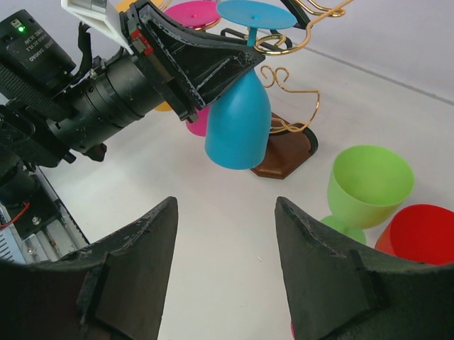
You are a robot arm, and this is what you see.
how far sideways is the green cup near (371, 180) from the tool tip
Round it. 18 cm right
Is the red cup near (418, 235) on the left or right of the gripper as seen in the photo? right
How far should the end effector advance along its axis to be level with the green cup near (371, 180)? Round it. 12 cm
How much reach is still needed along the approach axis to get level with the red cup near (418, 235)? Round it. 4 cm
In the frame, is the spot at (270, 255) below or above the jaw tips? below
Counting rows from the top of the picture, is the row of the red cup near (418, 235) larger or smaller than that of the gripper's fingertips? larger
